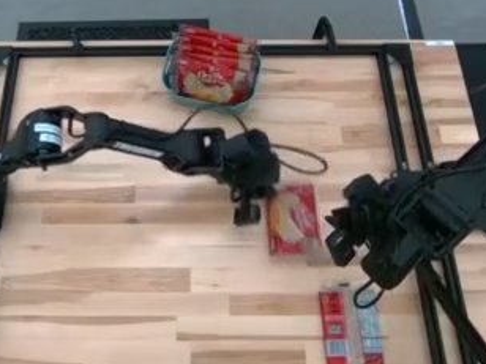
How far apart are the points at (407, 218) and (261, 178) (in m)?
0.28
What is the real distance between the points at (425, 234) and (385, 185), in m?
0.16
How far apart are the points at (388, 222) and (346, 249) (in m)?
0.08
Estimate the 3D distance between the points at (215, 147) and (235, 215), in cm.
15.7
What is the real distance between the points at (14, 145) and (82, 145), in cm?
12.9
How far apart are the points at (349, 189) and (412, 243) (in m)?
0.13
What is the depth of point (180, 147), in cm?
85.1
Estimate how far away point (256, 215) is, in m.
0.95
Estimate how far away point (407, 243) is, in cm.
70.4
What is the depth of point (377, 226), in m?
0.79
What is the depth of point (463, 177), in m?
0.69
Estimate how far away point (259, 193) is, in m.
0.99
